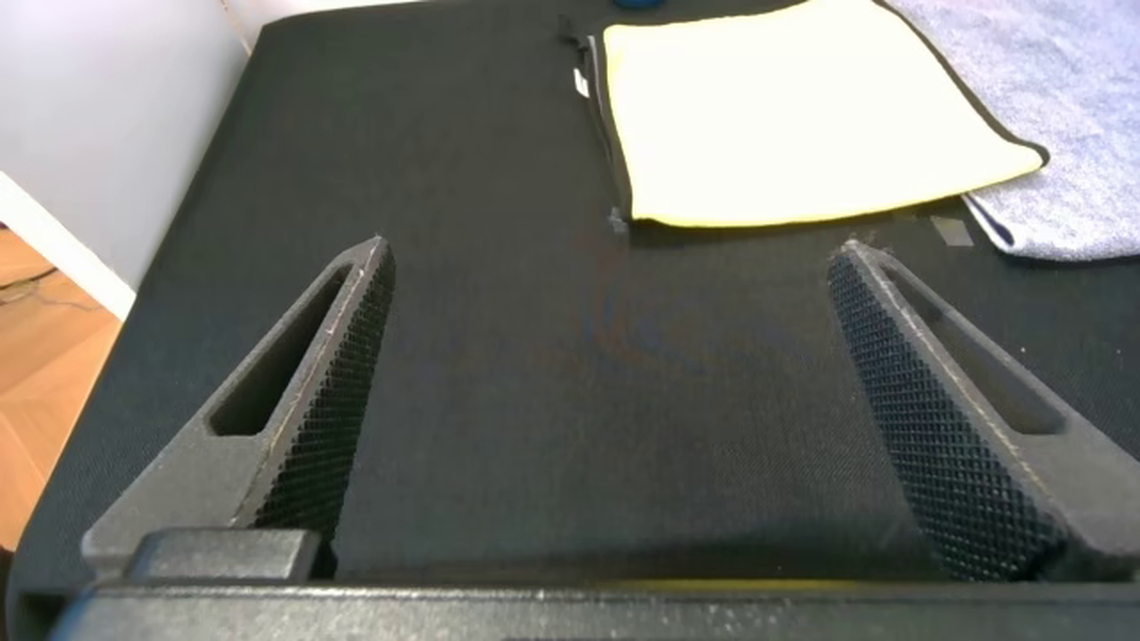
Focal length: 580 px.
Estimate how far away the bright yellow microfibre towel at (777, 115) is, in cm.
47.2
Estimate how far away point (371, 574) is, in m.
0.291
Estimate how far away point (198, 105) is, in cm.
53.8
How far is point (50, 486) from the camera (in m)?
0.329
